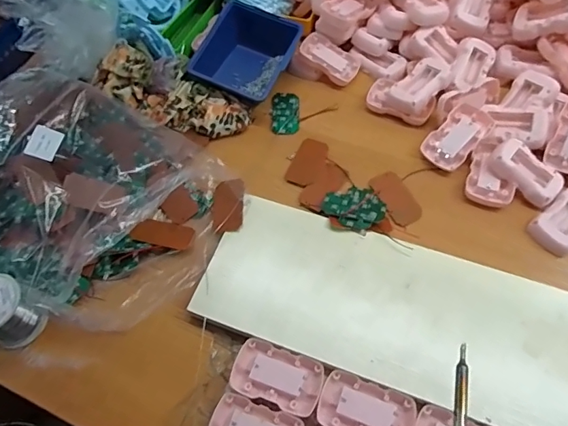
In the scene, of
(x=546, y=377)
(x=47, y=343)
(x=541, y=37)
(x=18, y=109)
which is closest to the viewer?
(x=546, y=377)

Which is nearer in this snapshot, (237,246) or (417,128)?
(237,246)

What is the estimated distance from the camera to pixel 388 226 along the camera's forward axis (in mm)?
529

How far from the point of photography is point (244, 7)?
2.158 feet

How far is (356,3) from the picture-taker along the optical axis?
26.03 inches

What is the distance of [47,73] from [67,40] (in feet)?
0.182

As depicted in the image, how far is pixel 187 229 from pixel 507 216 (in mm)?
388

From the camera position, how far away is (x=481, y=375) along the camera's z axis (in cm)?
43.3

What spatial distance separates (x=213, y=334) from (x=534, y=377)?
32.1cm

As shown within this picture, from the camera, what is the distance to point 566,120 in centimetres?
55.4

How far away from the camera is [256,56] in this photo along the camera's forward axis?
26.91 inches

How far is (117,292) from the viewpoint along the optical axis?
0.505 m

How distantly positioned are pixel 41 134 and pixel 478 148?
0.533m

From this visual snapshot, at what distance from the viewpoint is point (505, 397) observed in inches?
16.67

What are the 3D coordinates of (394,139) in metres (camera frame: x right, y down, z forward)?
(0.149, -0.099, 0.605)

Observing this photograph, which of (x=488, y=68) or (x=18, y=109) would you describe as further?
(x=488, y=68)

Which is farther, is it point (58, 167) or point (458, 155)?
point (458, 155)

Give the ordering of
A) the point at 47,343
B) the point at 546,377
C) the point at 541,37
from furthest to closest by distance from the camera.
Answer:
the point at 541,37
the point at 47,343
the point at 546,377

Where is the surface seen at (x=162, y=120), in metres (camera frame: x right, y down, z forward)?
(-0.169, -0.129, 0.612)

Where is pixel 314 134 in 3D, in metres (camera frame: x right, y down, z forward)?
(0.042, -0.109, 0.615)

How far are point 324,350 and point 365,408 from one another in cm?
6.6

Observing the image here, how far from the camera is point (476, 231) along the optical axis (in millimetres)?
537

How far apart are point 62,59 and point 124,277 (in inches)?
12.86
